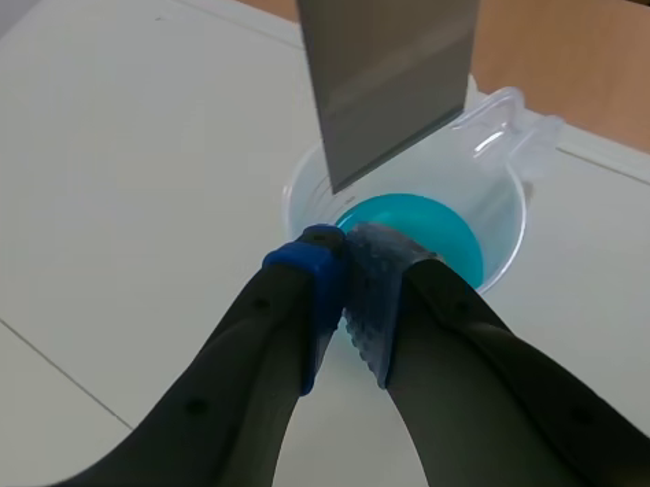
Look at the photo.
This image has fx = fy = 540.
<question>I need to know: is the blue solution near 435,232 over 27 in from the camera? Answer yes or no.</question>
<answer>no</answer>
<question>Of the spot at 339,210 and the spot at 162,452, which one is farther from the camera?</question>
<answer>Of the spot at 162,452 and the spot at 339,210, the one sitting further away is the spot at 339,210.</answer>
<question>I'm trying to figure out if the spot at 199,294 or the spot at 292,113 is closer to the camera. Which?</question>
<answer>Of the spot at 292,113 and the spot at 199,294, the one nearer the lens is the spot at 199,294.</answer>
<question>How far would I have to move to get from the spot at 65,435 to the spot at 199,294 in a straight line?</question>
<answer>The spot at 199,294 lies at a distance from the spot at 65,435 of about 3.9 in.</answer>
